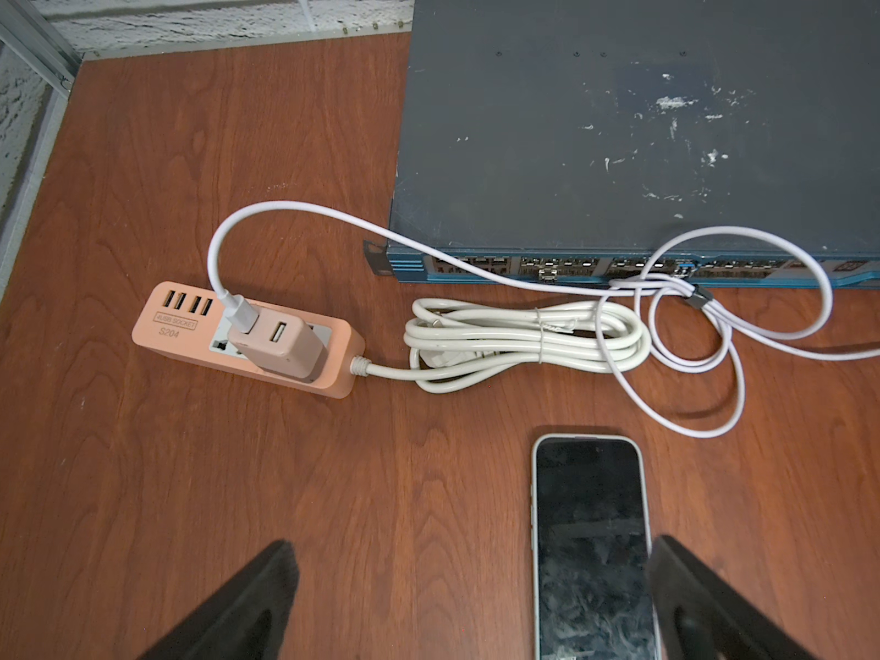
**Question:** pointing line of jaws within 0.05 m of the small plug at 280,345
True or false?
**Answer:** false

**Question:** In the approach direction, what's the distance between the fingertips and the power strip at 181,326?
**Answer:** Something like 0.181 m.

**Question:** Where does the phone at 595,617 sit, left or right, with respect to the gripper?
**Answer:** For the phone at 595,617, it's right.

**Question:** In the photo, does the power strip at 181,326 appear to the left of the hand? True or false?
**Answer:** true

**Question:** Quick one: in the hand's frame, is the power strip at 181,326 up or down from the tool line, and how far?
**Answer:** You'd move 0.024 m down.

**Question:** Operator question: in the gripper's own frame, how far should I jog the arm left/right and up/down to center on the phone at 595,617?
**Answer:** Go 0.073 m right and 0.154 m down.

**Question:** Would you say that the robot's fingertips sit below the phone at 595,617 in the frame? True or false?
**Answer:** False.

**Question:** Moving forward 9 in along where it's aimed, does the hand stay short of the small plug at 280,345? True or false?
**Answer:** false

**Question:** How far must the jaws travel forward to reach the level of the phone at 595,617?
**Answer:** Approx. 0.068 m.

